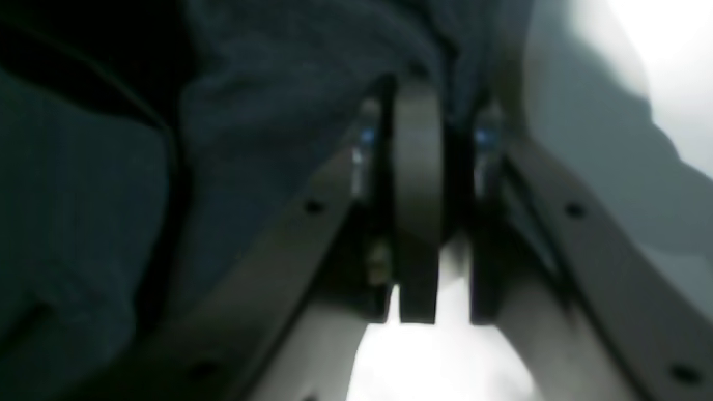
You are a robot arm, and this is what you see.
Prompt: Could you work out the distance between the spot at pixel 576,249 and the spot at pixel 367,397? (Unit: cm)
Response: roughly 12.6 centimeters

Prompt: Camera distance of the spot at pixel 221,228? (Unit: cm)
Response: 19.0 centimeters.

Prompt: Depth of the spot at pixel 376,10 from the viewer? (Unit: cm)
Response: The camera is 13.2 centimeters from the spot at pixel 376,10.

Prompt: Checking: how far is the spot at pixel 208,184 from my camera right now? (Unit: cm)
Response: 18.9 centimeters from the camera.

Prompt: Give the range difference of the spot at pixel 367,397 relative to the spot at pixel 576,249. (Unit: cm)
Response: Roughly 11.1 centimeters.

